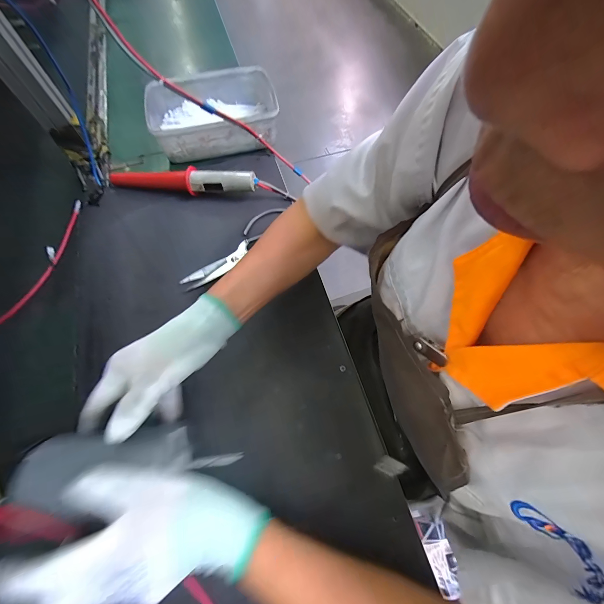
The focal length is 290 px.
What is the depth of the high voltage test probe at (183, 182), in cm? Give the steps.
Edges: (109, 174), (255, 185)
Actual size ≈ 24.3 cm
Size in pixels = √((255 − 109)² + (185 − 174)²) = 146 px
Depth = focal length × actual size / size in pixels = 290 × 24.3 / 146 = 48.3 cm
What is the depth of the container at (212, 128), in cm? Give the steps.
Edges: (146, 126), (278, 103)
Actual size ≈ 24.5 cm
Size in pixels = √((278 − 146)² + (126 − 103)²) = 134 px
Depth = focal length × actual size / size in pixels = 290 × 24.5 / 134 = 53.0 cm
